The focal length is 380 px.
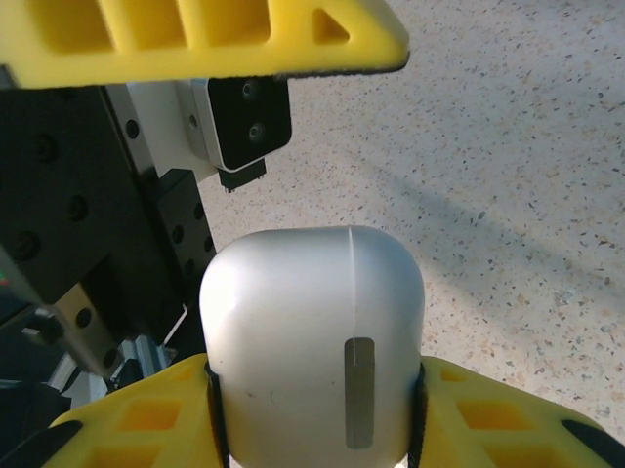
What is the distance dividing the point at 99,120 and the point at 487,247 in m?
0.20

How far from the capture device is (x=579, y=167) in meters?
0.20

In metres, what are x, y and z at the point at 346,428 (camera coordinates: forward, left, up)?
(0.072, -0.006, -0.036)

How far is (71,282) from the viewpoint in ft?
0.33

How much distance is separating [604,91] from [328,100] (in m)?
0.23

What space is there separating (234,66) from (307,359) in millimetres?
50

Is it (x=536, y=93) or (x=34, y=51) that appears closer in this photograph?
(x=34, y=51)

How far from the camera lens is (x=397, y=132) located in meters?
0.30

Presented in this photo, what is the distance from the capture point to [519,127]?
0.752 feet

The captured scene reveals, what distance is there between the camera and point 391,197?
279mm

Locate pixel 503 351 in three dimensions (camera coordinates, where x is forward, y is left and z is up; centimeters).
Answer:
(19.4, -9.7, -5.8)

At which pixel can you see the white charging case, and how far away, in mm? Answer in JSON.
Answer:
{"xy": [312, 323], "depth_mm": 68}

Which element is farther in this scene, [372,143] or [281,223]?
[281,223]

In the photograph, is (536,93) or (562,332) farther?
(536,93)

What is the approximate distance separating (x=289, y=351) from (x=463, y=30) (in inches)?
11.96

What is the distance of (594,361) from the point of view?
0.17 meters

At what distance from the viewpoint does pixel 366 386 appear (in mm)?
70

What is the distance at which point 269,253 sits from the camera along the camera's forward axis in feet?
0.23
